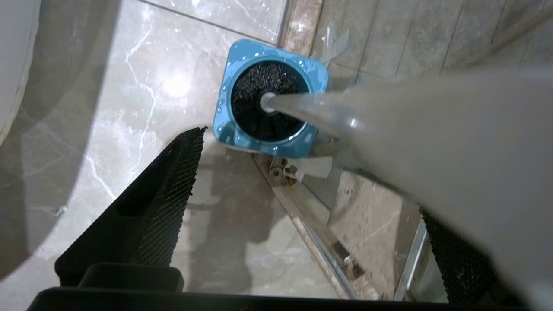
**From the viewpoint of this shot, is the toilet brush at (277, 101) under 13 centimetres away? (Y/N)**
N

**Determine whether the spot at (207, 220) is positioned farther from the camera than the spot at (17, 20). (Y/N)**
Y

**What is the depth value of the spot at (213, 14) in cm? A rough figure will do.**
41 centimetres, roughly.

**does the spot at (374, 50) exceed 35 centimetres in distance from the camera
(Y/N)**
Y

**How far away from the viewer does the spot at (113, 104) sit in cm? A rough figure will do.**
Roughly 40 centimetres.

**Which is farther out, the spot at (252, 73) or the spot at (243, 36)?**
The spot at (243, 36) is the more distant one.

